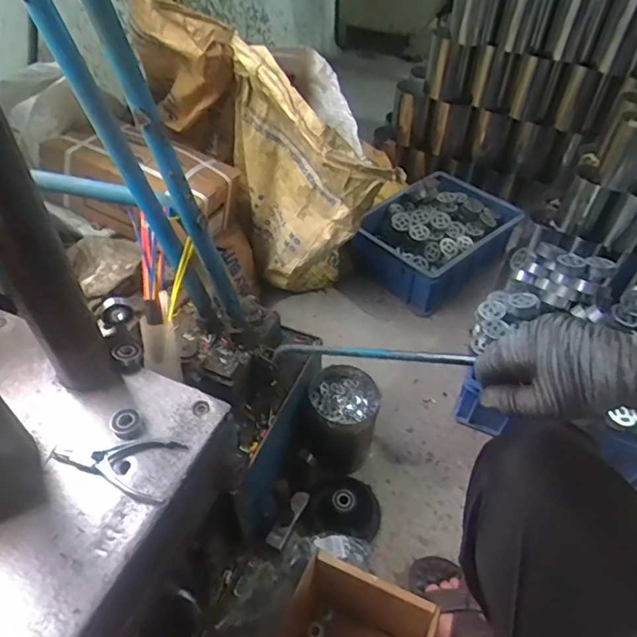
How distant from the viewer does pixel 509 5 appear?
131.6cm

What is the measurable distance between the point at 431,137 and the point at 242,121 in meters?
0.783

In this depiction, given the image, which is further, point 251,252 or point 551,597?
point 251,252

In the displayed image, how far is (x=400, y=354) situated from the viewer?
23.59 inches

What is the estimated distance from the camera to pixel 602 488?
510 millimetres

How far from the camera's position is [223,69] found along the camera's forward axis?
1044 mm

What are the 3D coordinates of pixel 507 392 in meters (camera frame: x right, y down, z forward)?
(0.163, 0.064, 0.441)

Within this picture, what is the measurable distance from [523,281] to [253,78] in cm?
68.9

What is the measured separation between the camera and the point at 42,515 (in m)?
0.524

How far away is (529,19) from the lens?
134.5 centimetres

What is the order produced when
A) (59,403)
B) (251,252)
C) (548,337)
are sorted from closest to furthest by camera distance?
1. (548,337)
2. (59,403)
3. (251,252)

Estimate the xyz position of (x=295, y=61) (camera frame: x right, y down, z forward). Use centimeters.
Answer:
(-5.2, -56.5, 112.4)

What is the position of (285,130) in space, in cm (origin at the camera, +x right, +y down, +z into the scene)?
(-7.1, -39.8, 108.2)

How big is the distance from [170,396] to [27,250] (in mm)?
233

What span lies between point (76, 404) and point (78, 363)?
0.184ft

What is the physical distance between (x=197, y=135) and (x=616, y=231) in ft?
3.377

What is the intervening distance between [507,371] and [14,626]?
19.40 inches

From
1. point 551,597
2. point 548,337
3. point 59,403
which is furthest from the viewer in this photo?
point 59,403

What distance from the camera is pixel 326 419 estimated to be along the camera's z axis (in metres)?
0.885

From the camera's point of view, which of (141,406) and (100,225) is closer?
(141,406)

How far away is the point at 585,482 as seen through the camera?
517 mm

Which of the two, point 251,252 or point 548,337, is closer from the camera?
point 548,337

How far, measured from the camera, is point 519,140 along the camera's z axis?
1.562 meters
